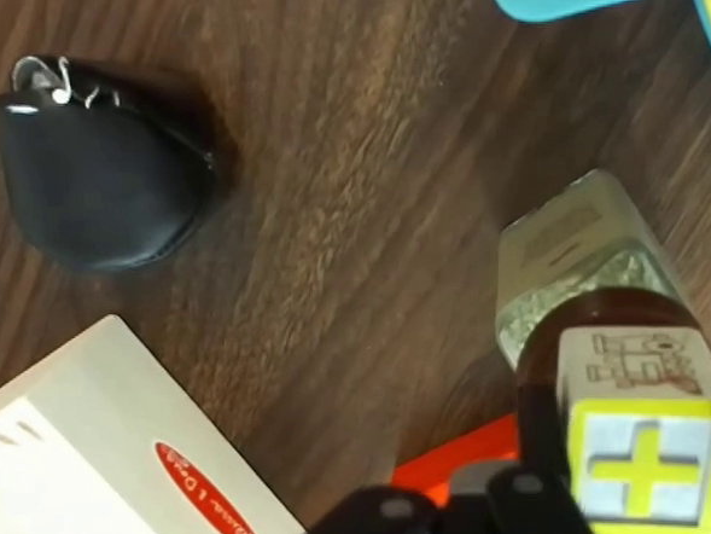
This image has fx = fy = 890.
farther one between the salt shaker seen at (x=570, y=244) and the pale block seen at (x=648, y=468):
The salt shaker
3D dist the pale block seen at (x=648, y=468) to the salt shaker seen at (x=570, y=244):
8 cm
distance the surface at (x=93, y=155) to the surface at (x=279, y=32):
7 cm
farther from camera (the surface at (x=86, y=36) vs the surface at (x=93, y=155)):
The surface at (x=86, y=36)
distance from camera to the surface at (x=45, y=218):
25 cm
